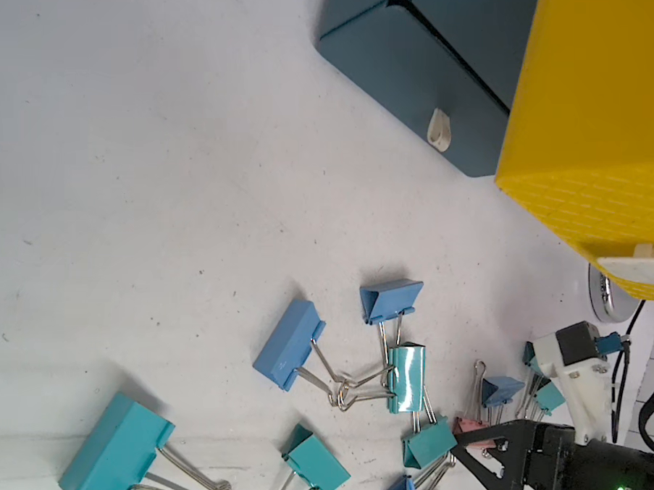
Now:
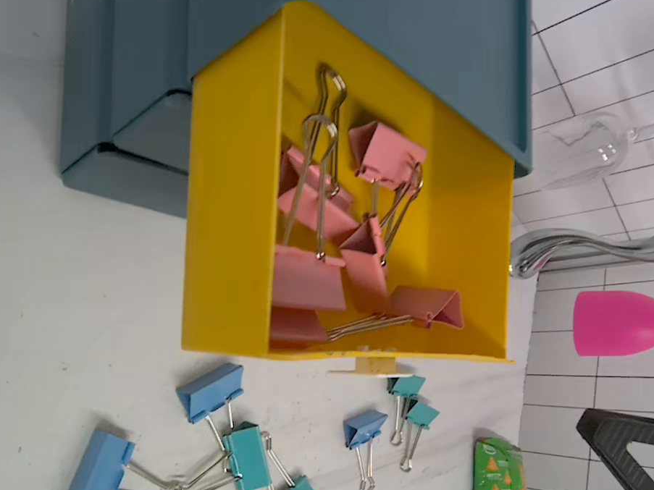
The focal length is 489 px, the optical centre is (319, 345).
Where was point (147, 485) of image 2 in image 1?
[322, 371]
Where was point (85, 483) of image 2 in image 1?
[283, 346]
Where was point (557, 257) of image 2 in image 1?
out of view
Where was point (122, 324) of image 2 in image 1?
[331, 206]
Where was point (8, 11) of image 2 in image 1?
out of view
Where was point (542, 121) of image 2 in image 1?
out of view
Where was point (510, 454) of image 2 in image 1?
hidden
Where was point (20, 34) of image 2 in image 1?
out of view
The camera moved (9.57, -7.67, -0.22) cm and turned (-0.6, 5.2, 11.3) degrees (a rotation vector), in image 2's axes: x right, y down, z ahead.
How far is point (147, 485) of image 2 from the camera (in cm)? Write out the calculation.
Same point in image 1: (322, 371)
Lens distortion: small, but non-square pixels can throw off triangulation
Depth ~ 34.8 cm
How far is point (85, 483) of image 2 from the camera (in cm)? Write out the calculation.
Same point in image 1: (283, 346)
Lens distortion: small, but non-square pixels can throw off triangulation
Depth ~ 30.2 cm
